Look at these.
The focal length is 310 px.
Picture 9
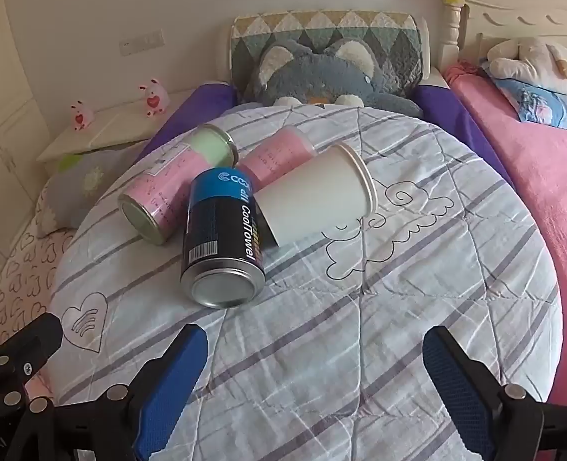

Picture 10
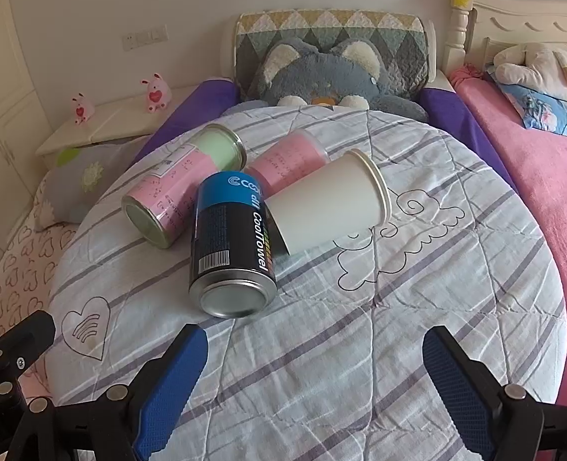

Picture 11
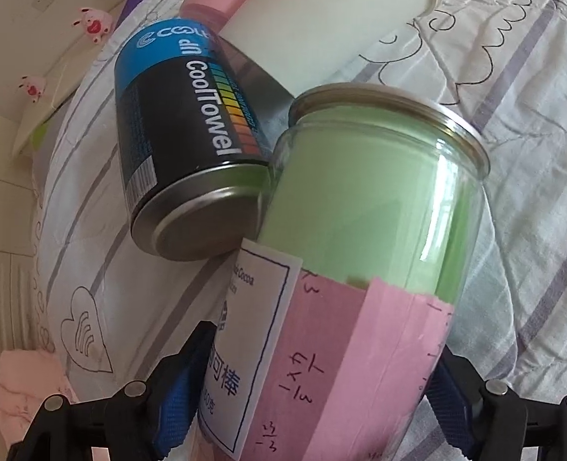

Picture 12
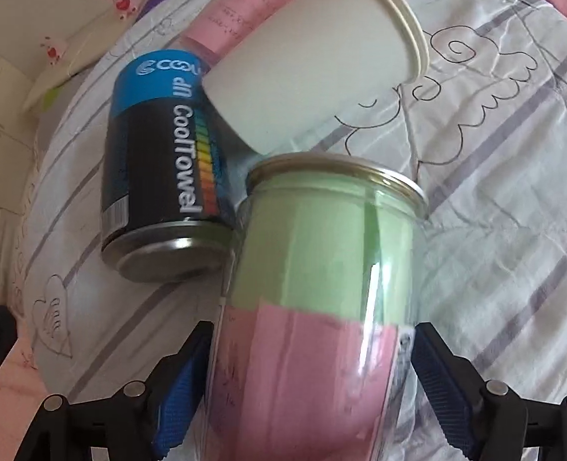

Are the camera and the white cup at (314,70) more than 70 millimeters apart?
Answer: yep
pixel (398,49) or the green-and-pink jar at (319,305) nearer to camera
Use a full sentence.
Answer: For pixel (398,49) versus the green-and-pink jar at (319,305), closer to the camera is the green-and-pink jar at (319,305).
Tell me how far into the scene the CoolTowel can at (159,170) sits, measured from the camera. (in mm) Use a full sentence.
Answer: The distance from the camera to the CoolTowel can at (159,170) is 113 millimeters.
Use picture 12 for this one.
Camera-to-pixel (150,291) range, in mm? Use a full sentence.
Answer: The photo places pixel (150,291) at a depth of 162 millimeters.
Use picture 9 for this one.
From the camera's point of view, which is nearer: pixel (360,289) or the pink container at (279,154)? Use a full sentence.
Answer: In the comparison between pixel (360,289) and the pink container at (279,154), the closer to the camera is pixel (360,289).
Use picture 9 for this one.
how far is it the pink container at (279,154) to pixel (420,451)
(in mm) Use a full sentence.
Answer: Pixel (420,451) lies at a distance from the pink container at (279,154) of about 277 millimeters.
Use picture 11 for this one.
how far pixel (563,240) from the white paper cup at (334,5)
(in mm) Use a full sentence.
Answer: A string stretched from pixel (563,240) to the white paper cup at (334,5) would measure 135 millimeters.
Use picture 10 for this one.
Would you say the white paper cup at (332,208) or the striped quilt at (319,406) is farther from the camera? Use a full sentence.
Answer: Of the white paper cup at (332,208) and the striped quilt at (319,406), the one sitting further away is the white paper cup.
